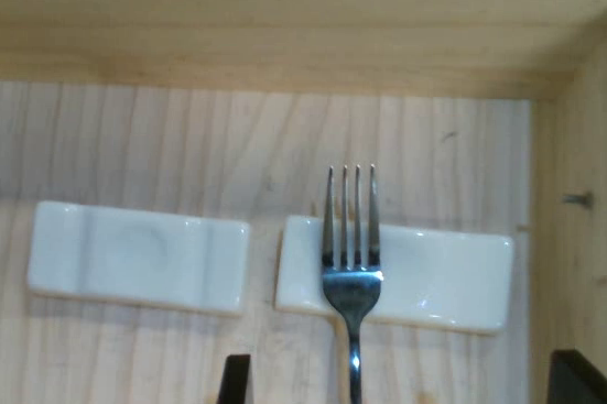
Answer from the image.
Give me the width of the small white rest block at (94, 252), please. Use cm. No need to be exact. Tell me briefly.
Approximately 4cm.
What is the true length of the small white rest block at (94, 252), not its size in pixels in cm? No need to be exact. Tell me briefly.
Roughly 10cm.
